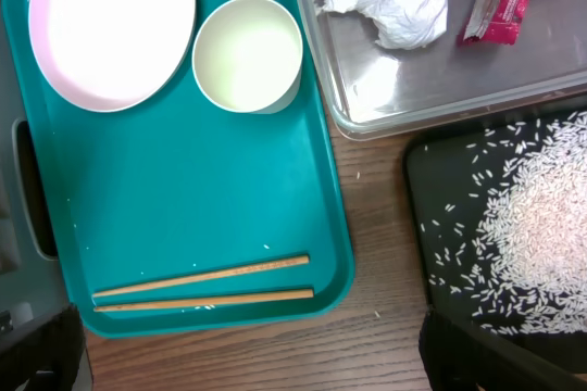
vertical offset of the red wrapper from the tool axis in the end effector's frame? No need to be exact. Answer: 3 inches up
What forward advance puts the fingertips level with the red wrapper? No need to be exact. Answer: approximately 7 inches
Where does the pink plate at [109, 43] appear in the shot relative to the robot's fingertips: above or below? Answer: above
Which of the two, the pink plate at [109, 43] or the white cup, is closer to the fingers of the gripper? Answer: the white cup
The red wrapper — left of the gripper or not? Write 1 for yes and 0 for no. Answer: 0
